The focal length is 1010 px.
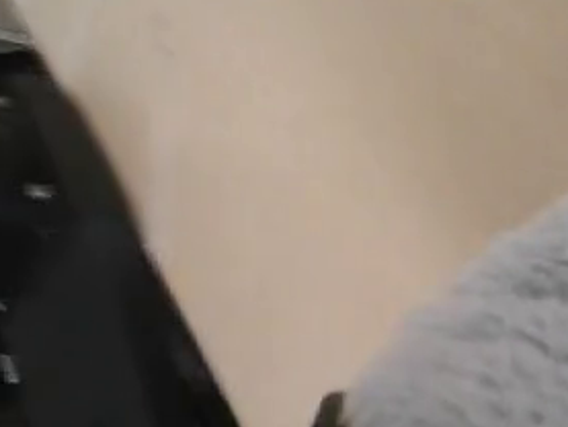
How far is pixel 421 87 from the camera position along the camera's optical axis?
326 mm

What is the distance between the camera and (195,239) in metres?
0.425

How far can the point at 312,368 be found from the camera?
35.5 cm

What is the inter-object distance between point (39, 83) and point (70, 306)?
11.2 cm

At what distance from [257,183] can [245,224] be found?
0.017 meters

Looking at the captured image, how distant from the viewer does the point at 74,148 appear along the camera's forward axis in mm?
489

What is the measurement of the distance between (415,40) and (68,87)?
25.3cm

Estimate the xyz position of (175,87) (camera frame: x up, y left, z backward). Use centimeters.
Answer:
(5.5, 4.7, -44.8)

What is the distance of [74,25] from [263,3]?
0.164m

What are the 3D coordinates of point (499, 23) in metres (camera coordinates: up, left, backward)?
(0.057, -0.065, -0.300)

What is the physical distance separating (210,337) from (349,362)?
86mm

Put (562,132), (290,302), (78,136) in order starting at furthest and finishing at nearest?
(78,136)
(290,302)
(562,132)

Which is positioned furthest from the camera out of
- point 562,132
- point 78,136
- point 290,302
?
point 78,136

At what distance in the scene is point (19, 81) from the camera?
1.668 feet

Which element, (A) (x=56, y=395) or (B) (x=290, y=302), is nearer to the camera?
(B) (x=290, y=302)

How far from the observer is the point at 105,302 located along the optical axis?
463 millimetres

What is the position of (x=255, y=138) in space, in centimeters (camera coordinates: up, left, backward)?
(2.9, 1.1, -39.8)

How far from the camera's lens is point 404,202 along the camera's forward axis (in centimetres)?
32.7

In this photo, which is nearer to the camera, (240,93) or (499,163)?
(499,163)

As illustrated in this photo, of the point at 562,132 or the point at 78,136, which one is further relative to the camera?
the point at 78,136

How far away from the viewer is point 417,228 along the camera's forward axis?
321mm

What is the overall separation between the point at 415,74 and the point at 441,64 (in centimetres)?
1.2

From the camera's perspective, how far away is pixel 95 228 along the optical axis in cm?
46.5
